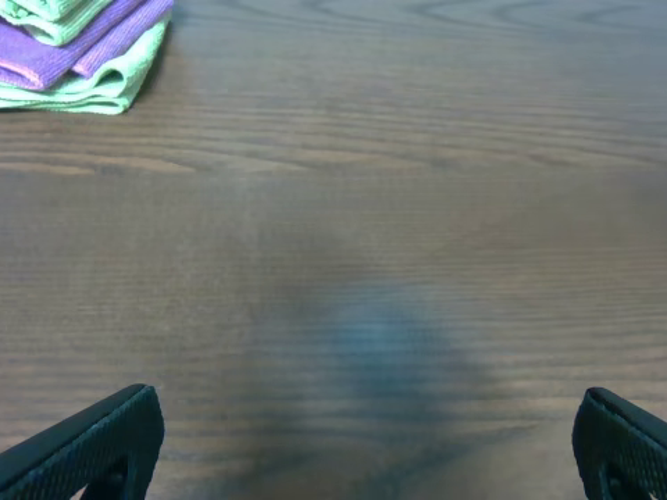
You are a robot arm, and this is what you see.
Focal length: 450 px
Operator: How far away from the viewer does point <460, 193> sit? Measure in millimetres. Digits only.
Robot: 302
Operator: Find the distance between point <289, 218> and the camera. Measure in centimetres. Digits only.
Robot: 28.0
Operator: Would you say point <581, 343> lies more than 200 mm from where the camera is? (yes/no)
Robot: Yes.
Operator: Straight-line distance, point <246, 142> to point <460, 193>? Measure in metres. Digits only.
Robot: 0.153
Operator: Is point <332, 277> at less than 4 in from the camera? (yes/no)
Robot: No.
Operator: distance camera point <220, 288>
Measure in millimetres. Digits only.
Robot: 247
